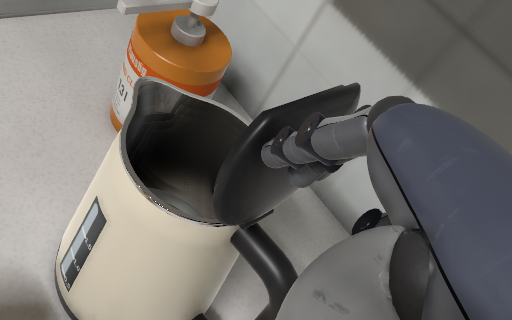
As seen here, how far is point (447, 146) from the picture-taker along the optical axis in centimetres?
10.7

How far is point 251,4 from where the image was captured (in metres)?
0.631

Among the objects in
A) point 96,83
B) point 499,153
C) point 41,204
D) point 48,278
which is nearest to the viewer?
point 499,153

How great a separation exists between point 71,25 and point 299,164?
56.1cm

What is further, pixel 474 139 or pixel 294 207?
pixel 294 207

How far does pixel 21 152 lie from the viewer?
1.641 ft

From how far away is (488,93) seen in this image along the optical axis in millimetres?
459

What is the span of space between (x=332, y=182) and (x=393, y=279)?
538 millimetres

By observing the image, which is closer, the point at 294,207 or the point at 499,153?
the point at 499,153

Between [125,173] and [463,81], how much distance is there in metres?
0.349

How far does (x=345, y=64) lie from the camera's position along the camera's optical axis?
1.834 ft

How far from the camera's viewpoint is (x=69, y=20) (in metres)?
0.659

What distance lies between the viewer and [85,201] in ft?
1.212

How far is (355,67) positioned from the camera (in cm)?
55.1

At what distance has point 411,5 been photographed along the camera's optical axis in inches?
19.07

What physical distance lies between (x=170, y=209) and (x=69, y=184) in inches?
9.85

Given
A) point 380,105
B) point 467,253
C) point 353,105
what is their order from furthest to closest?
point 353,105
point 380,105
point 467,253

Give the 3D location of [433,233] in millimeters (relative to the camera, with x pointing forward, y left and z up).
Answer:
(92, -35, -15)

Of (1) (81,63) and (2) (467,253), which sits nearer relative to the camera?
(2) (467,253)

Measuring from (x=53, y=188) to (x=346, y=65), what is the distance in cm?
35.7

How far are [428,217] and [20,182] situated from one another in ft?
1.551

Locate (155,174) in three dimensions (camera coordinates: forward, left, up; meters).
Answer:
(0.468, 0.101, -0.015)

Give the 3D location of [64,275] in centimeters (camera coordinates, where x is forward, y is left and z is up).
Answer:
(39.9, 16.3, -9.9)
